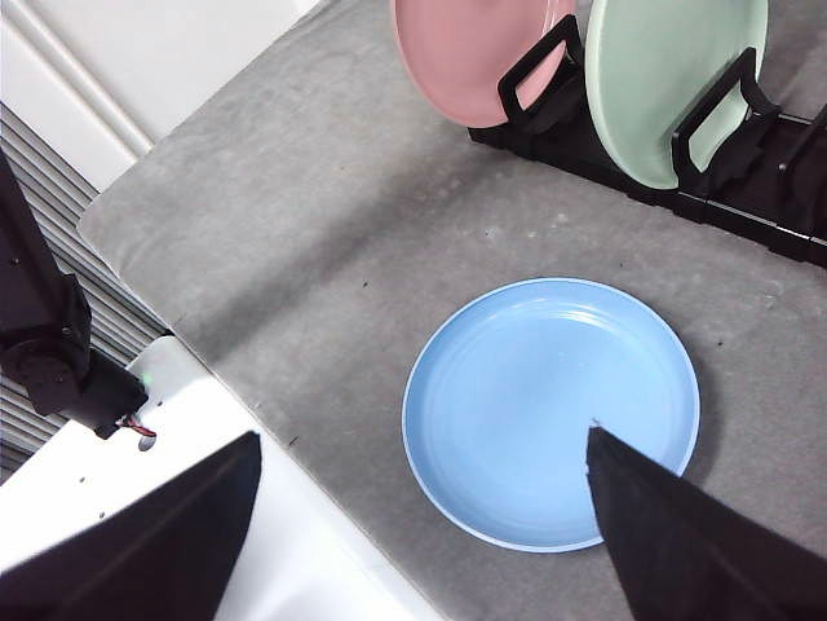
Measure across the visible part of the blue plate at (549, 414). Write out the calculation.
Real size ≈ 19.9 cm
Opposite edges: (434, 504), (660, 317)
Size in the image = √((660 - 434)² + (504 - 317)²) = 293 px
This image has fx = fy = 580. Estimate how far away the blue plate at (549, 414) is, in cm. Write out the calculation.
Depth = focal length · real size / size in the image = 580 · 19.9 / 293 = 39.4 cm
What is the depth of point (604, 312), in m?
0.43
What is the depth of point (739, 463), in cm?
35.8
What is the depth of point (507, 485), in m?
0.39
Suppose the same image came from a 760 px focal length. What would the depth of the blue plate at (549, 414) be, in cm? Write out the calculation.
Depth = focal length · real size / size in the image = 760 · 19.9 / 293 = 51.6 cm
